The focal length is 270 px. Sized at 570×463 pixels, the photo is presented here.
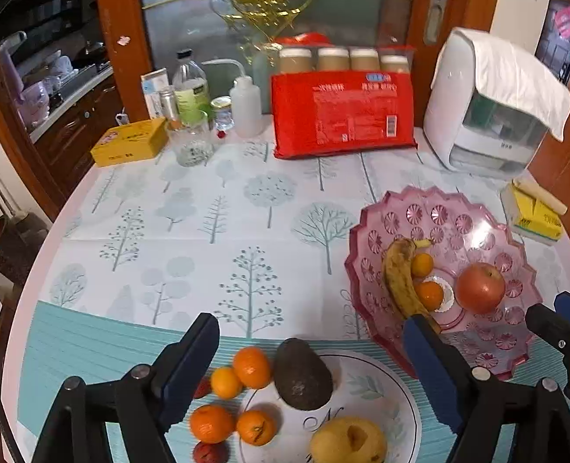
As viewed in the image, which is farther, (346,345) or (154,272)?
(154,272)

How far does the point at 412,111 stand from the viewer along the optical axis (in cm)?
46.0

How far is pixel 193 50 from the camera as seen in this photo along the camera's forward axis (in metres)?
0.508

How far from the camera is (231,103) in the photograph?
493 mm

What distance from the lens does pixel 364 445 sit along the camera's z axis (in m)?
0.171

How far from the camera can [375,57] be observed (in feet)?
1.331

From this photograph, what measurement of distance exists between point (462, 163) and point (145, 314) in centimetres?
62.9

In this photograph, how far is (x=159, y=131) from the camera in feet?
1.720

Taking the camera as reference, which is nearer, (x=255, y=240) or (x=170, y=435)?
(x=170, y=435)

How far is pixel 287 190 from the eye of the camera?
17.19 inches

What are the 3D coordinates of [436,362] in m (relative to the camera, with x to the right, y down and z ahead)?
(0.051, 0.044, 0.073)

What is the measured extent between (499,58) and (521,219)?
292 millimetres

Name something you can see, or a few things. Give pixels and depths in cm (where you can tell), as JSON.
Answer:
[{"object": "glass", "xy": [188, 142]}, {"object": "avocado", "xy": [302, 374], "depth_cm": 22.0}, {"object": "yellow box", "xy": [128, 142], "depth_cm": 49.1}, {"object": "pink scalloped fruit bowl", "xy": [463, 220], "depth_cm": 33.3}, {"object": "white plate", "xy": [389, 387], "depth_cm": 24.7}, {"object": "yellow pear", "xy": [347, 446], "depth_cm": 17.0}]

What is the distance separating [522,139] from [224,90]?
2.163 ft

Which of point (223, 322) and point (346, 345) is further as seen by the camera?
point (223, 322)

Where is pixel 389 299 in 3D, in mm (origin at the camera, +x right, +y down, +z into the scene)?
(115, 75, 276)

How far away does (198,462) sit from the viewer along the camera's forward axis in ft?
0.602

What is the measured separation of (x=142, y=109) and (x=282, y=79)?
45.5 centimetres
